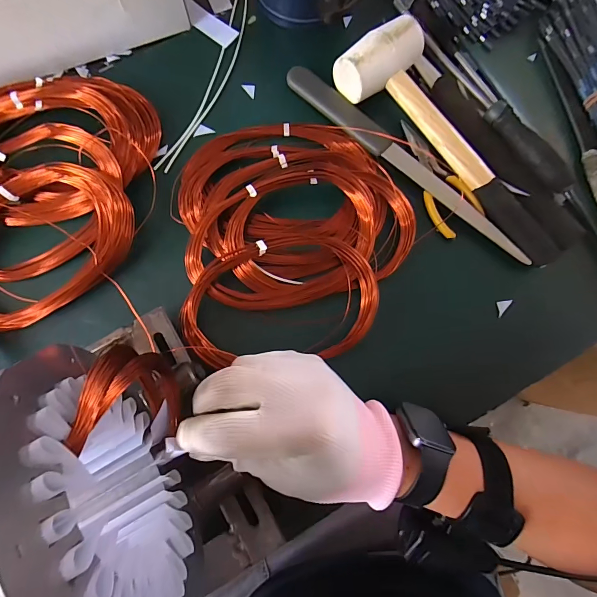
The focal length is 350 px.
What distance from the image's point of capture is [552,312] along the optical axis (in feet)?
1.003

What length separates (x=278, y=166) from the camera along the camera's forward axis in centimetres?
32.1

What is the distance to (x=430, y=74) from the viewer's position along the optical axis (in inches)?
13.63

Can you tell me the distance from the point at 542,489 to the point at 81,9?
0.541 metres

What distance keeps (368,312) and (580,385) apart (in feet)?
2.534

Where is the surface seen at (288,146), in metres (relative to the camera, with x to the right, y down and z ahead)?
(-0.009, -0.142, 0.332)

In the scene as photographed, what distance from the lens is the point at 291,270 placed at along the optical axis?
0.313 meters

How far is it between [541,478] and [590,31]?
0.399 metres

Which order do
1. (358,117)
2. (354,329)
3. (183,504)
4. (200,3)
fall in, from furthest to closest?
(200,3) → (358,117) → (354,329) → (183,504)

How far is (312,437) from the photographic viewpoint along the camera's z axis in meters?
0.184

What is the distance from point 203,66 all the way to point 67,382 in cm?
32.9

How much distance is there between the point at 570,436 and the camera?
106.7 cm

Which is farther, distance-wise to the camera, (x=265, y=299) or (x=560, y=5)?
(x=560, y=5)

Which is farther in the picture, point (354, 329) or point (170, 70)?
point (170, 70)

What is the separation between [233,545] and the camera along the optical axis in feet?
0.817

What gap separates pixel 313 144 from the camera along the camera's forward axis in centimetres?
33.3

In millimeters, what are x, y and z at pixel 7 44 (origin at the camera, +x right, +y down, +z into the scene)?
(-252, -220, 306)

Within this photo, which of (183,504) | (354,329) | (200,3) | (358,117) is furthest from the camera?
(200,3)

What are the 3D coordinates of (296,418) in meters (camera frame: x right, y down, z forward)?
(-0.001, 0.064, 0.187)

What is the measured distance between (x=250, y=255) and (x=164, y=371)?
120 mm

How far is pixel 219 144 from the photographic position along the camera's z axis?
1.094ft

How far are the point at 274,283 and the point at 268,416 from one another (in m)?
0.144

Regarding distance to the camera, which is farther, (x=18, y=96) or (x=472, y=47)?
(x=472, y=47)
